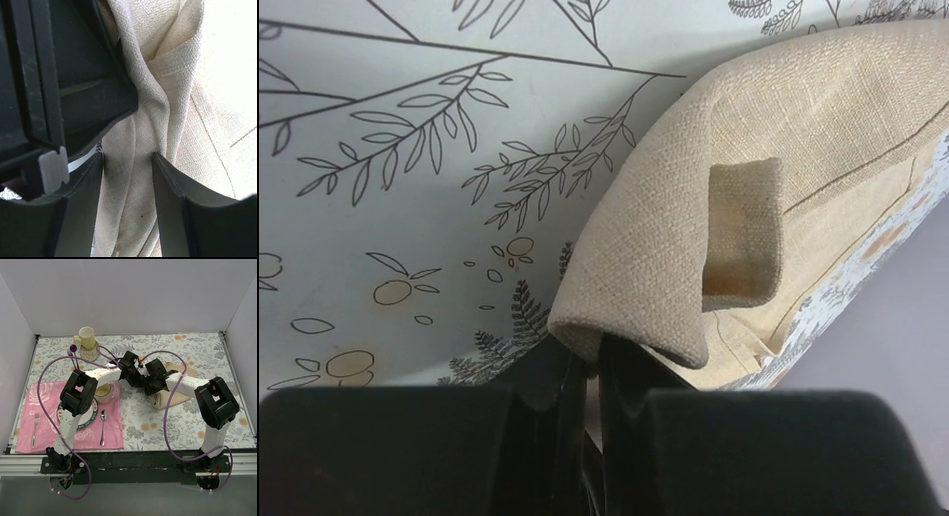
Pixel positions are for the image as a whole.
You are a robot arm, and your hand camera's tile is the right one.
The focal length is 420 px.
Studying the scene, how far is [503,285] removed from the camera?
0.400ft

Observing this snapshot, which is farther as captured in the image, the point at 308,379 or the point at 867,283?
the point at 867,283

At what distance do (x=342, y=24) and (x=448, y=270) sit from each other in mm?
58

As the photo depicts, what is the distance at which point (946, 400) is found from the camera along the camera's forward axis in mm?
476

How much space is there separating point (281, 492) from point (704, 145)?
10.4cm

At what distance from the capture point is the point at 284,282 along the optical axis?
3.28 inches

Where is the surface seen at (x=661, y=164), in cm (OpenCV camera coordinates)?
(1.6, -2.4, 10.3)

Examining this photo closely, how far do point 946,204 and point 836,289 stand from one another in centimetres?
17.9

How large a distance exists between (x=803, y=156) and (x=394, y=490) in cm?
17.6

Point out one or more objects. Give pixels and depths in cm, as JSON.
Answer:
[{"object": "beige woven napkin", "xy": [690, 247], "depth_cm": 9.7}]

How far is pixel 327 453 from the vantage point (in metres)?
0.030

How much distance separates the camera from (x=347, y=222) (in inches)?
3.27

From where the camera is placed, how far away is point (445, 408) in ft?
0.107

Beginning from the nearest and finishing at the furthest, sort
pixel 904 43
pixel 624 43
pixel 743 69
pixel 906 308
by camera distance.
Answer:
pixel 624 43, pixel 743 69, pixel 904 43, pixel 906 308

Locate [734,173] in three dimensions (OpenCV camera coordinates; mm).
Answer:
(40, -26, 122)

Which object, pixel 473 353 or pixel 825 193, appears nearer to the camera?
pixel 473 353

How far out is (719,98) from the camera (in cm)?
11.6

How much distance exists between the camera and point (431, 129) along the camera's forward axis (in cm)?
8.1
